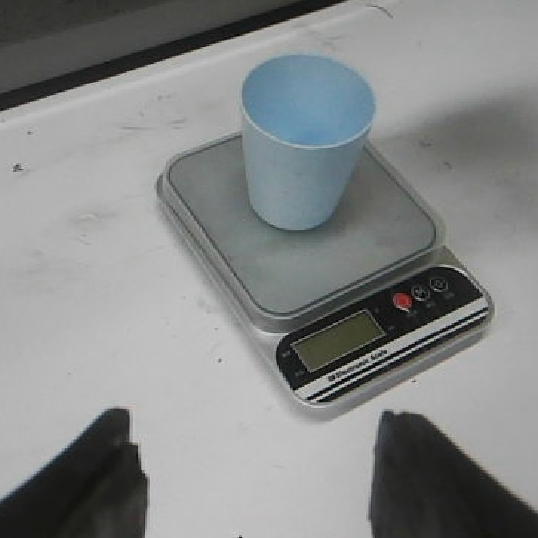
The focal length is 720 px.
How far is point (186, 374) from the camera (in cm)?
42.7
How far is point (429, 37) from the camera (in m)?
0.635
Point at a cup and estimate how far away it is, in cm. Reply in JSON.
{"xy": [307, 105], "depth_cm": 43.4}
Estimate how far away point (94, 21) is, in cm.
52.5
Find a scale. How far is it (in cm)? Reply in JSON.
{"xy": [350, 304], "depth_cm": 43.6}
